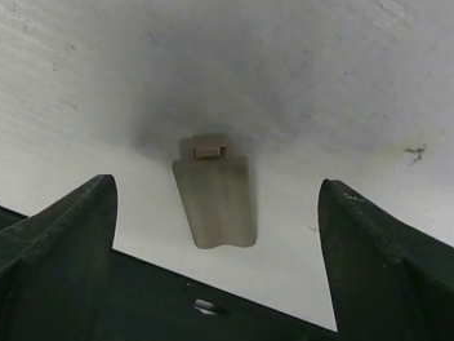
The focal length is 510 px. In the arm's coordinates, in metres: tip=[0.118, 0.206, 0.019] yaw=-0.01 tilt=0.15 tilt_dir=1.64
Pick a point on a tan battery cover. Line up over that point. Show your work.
Tan battery cover: at (216, 196)
Going straight down, the gripper lands at: (216, 153)
Gap right in the picture ~ -0.001 m
Gap up in the picture ~ -0.020 m
Picture right, in the arm's axes = (cos(yaw), sin(yaw)) = (cos(-0.01), sin(-0.01)) = (1.000, -0.010)
Picture up, in the arm's axes = (-sin(yaw), cos(yaw)) = (0.010, 1.000)
Move = gap right * picture right + gap up * picture up = -0.001 * (1.000, -0.010) + (-0.020) * (0.010, 1.000) = (-0.001, -0.020) m
New position = tip + move = (0.118, 0.206) + (-0.001, -0.020) = (0.117, 0.186) m
Distance to move = sqrt((-0.001)**2 + (-0.020)**2) = 0.02002 m
Lined up before the move (within 0.02 m)? 0.02002 >= 0.02, so no
